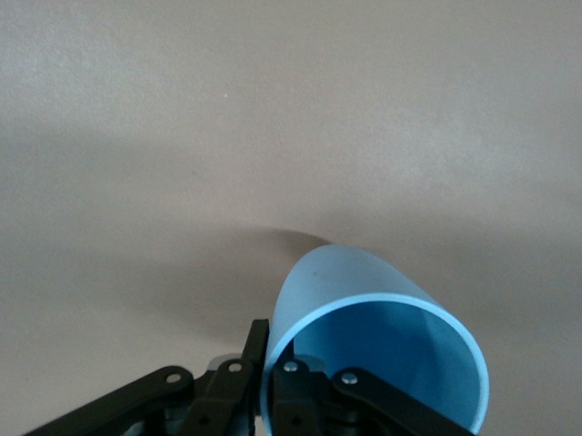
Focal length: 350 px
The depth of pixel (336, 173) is 0.219m.
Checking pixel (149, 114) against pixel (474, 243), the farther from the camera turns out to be pixel (474, 243).
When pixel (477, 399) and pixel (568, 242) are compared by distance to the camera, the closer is pixel (477, 399).
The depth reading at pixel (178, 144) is 0.208m.
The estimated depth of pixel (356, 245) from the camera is 0.228m.
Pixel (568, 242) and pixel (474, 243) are 0.069m apart.
